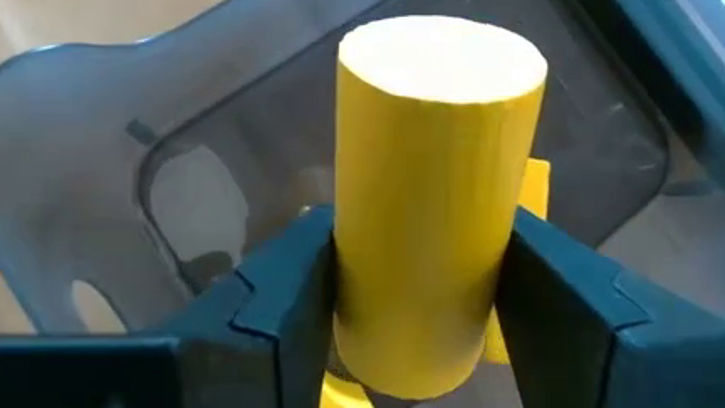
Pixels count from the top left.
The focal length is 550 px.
- If the hand keeps moving straight where it points, how far until the fingertips are level with the grey bin located at <67, 130>? (Unit: cm)
- About 2.3 cm, forward only.
- How far is the yellow cylinder located at <435, 205> from the end effector fingertips? (Unit: cm)
- 3.4 cm away.
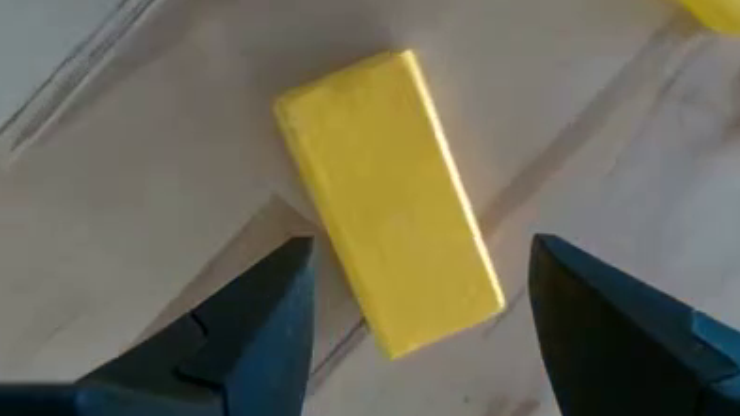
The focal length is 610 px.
- If the hand keeps moving straight where it points, how far until the fingertips are level with the yellow bar located at <388, 200>? (Unit: cm)
- About 1.6 cm, forward only.
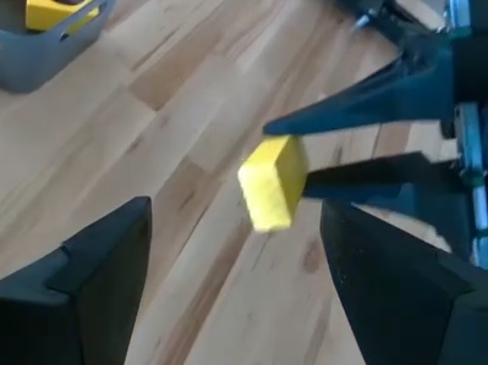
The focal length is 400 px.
- If the hand keeps moving straight where it points, how far until the fingertips are level with the block located at <274, 181>? (Unit: cm)
- About 3.1 cm, forward only.
